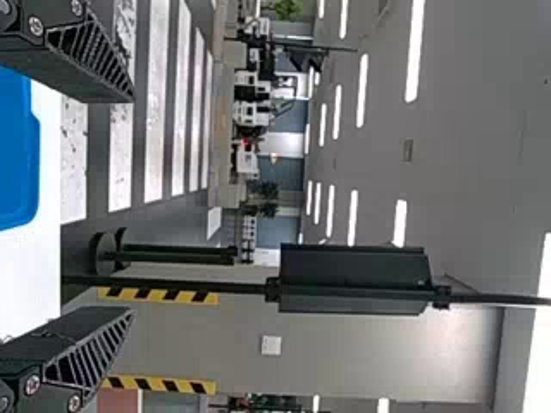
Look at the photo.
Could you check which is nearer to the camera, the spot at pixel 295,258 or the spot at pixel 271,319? The spot at pixel 295,258 is closest.
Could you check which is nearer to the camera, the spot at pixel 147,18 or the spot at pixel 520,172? The spot at pixel 520,172 is closest.
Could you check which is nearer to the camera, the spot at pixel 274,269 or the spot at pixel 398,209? The spot at pixel 274,269 is closest.
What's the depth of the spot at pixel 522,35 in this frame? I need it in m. Looks like 2.48 m.
